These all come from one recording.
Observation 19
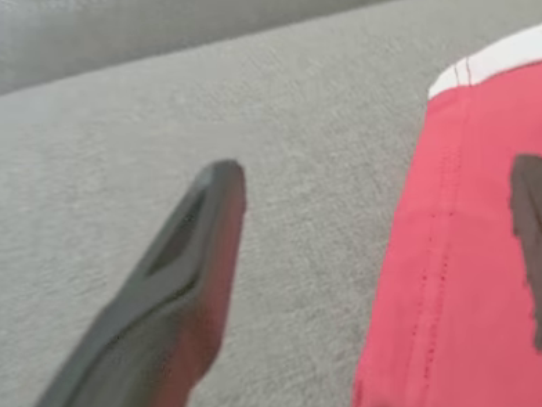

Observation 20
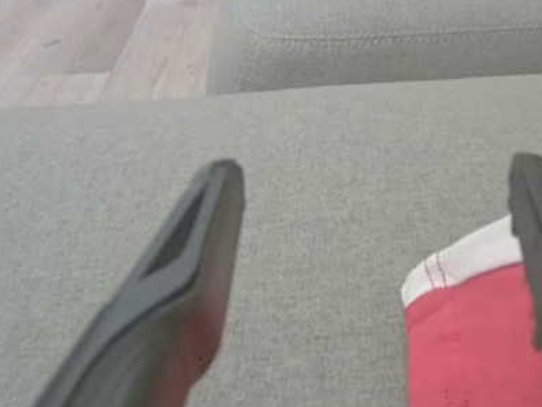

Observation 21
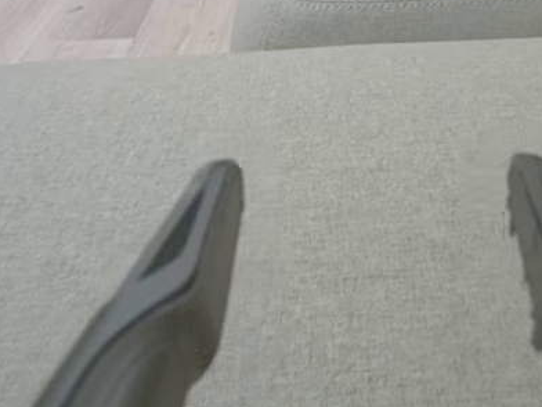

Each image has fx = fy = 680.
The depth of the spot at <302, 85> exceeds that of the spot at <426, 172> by 8.2 centimetres.
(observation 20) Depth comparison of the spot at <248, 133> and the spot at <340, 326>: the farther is the spot at <248, 133>.
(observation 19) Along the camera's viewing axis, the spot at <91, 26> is 44.4 centimetres out.
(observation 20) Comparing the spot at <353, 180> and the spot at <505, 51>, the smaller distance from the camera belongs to the spot at <353, 180>.
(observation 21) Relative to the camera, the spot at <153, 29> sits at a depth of 129.1 centimetres.
